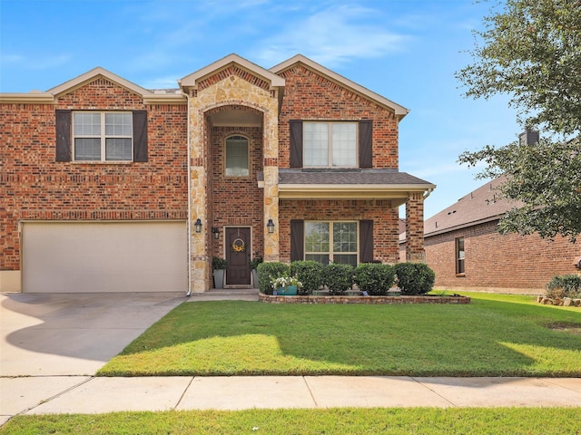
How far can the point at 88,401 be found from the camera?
5102 millimetres

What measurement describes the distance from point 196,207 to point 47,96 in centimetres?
595

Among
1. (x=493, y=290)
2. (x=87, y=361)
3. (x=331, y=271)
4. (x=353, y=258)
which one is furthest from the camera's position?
(x=493, y=290)

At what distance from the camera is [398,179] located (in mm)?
15859

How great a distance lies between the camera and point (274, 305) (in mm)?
12125

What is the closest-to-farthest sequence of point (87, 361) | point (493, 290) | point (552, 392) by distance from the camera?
point (552, 392)
point (87, 361)
point (493, 290)

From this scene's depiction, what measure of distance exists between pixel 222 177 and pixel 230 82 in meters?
3.46

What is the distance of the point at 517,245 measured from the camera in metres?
20.3

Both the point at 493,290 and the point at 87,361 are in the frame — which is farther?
the point at 493,290

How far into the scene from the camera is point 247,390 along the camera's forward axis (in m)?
5.48

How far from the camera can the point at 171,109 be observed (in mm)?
16000

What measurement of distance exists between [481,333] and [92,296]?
10743 millimetres

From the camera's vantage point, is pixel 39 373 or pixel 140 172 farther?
pixel 140 172

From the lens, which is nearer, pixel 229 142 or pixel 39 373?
pixel 39 373

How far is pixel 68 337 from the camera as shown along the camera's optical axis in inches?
334

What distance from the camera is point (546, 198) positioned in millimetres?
8695

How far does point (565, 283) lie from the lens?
1544cm

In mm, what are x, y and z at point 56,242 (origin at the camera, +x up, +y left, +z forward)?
(-791, 7409, 15797)

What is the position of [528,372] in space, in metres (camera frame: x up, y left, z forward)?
(-1.95, -3.00, 6.28)

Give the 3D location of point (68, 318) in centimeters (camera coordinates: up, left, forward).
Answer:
(-212, 466, 1046)

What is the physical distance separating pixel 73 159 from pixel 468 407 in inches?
568

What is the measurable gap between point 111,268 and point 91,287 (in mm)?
861

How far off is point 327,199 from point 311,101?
355 cm
